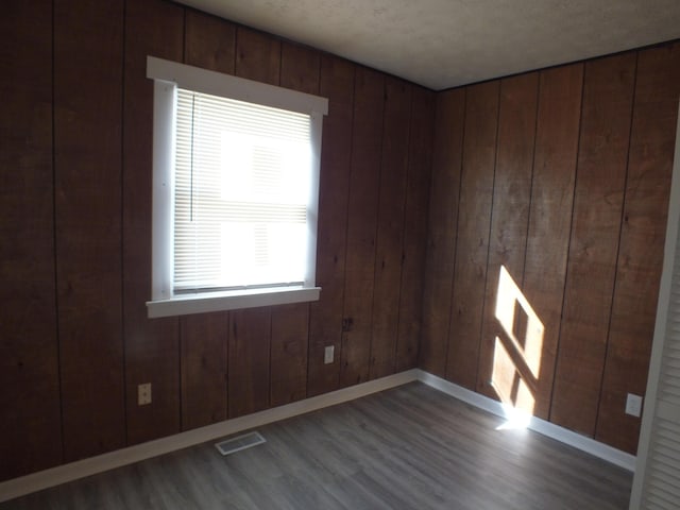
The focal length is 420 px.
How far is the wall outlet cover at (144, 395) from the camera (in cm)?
234.2
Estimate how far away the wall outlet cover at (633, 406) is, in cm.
250.4
